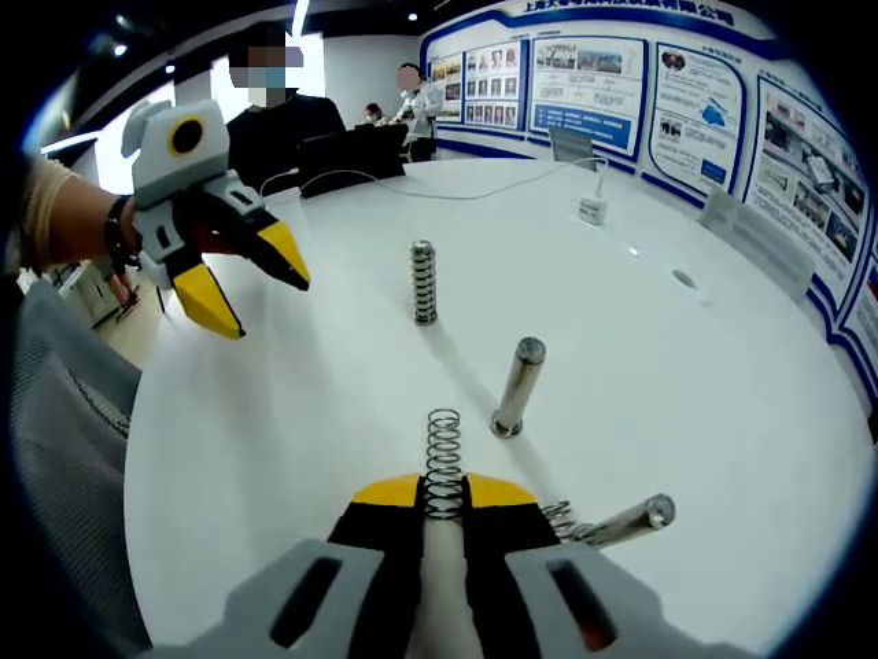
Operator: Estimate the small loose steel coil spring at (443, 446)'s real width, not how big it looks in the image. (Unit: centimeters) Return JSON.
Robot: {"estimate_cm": 1.6}
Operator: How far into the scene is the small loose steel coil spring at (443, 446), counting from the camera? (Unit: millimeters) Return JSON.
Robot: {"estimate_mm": 133}
